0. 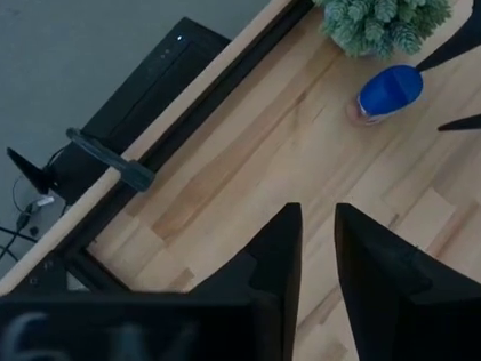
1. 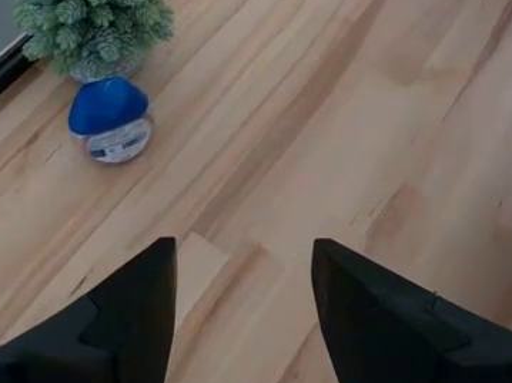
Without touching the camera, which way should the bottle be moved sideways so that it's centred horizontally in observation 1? right
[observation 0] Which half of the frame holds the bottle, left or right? right
